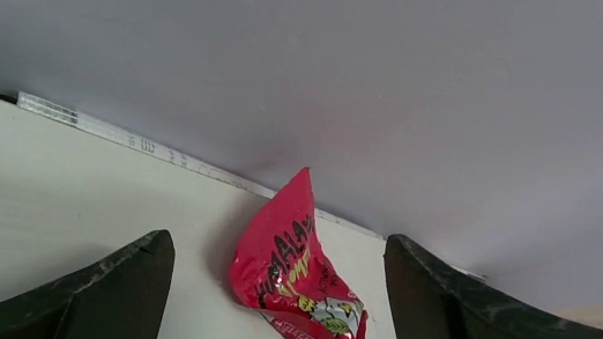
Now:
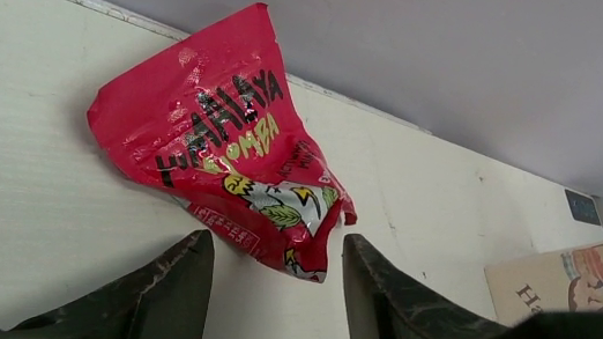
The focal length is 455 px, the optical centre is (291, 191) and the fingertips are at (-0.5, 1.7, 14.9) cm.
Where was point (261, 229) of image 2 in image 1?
[318, 334]
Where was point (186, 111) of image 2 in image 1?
[269, 250]
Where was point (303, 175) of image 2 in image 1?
[336, 291]
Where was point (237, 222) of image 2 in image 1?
[302, 330]
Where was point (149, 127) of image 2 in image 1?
[252, 264]
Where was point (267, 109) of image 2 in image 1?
[307, 241]
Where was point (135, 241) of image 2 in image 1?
out of view
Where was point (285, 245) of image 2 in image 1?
out of view
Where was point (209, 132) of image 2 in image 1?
[280, 263]
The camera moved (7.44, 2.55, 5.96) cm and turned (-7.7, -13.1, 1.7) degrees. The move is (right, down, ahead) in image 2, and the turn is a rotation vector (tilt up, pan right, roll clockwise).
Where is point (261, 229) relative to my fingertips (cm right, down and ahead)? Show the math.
Same point in image 1: (318, 334)
Lens distortion: small
Corrected for the turn = (318, 334) rotated by (7.7, 13.1, -1.7) degrees = (427, 271)
Shift in x = 427 - 261 = 166 px
Pixels from centre = 427 - 291 = 136 px
Depth = (focal length * move right - pixels from centre * move ahead) / shift = (455 * 7.44 - 136 * 5.96) / 166 = (3385.2 - 810.56) / 166 = 2574.64 / 166 = 15.5 cm
Right of the camera = (x - centre x) * depth / focal length = (261 - 291) * 15.5 / 455 = -1.0 cm
Down from the camera = (y - centre y) * depth / focal length = (229 - 191) * 15.5 / 455 = 1.3 cm
From the fingertips = (right, down, depth) - fingertips = (-1.0, 1.3, 15.5) - (-0.5, 1.7, 14.9) = (-0.5, -0.4, 0.6) cm
Between the fingers? maybe
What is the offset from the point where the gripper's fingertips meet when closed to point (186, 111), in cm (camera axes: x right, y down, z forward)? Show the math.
Same point in image 1: (269, 250)
Lens distortion: small
Corrected for the turn = (269, 250) rotated by (7.7, 13.1, -1.7) degrees = (375, 188)
Shift in x = 375 - 186 = 189 px
Pixels from centre = 375 - 291 = 84 px
Depth = (focal length * move right - pixels from centre * move ahead) / shift = (455 * 7.44 - 84 * 5.96) / 189 = (3385.2 - 500.64) / 189 = 2884.56 / 189 = 15.3 cm
Right of the camera = (x - centre x) * depth / focal length = (186 - 291) * 15.3 / 455 = -3.5 cm
Down from the camera = (y - centre y) * depth / focal length = (111 - 191) * 15.3 / 455 = -2.7 cm
From the fingertips = (right, down, depth) - fingertips = (-3.5, -2.7, 15.3) - (-0.5, 1.7, 14.9) = (-3.0, -4.4, 0.4) cm
Between the fingers? no
